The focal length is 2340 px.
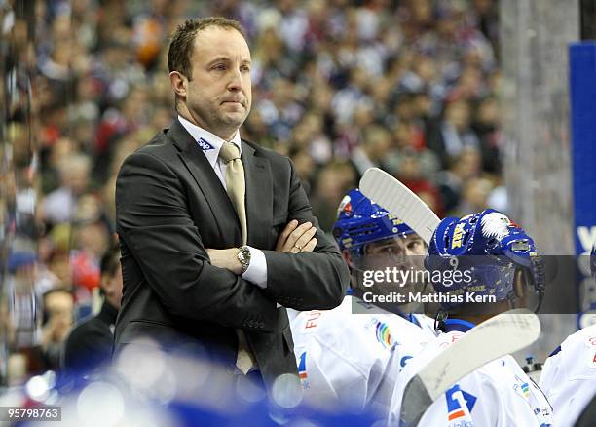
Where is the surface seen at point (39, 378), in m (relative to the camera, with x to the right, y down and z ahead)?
(-0.75, 0.48, 6.82)

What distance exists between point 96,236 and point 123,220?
15444mm

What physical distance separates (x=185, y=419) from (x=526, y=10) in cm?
1003

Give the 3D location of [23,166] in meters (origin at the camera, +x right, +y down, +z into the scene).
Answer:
(-0.88, -0.15, 7.54)

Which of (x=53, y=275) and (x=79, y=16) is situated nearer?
(x=53, y=275)

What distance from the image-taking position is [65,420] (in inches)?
144

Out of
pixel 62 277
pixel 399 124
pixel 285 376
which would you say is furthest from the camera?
pixel 399 124

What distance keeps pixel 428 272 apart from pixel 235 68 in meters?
0.92

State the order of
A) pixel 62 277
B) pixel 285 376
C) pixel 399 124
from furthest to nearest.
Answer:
1. pixel 399 124
2. pixel 62 277
3. pixel 285 376

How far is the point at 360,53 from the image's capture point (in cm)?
3334

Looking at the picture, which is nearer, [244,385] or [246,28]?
[244,385]

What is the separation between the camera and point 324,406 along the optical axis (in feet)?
11.6

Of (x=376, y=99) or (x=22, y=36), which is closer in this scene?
(x=22, y=36)

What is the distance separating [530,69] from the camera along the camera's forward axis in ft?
43.5

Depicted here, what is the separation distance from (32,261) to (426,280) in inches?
50.9

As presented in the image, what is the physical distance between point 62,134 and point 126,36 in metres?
7.54

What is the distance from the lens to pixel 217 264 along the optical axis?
7.30 m

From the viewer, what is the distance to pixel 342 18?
3481 cm

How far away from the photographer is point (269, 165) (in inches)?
312

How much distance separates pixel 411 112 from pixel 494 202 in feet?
11.4

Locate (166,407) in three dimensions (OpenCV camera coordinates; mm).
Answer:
(-197, 289, 3504)

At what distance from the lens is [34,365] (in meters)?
7.89

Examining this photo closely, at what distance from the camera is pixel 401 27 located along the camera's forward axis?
35.2 metres
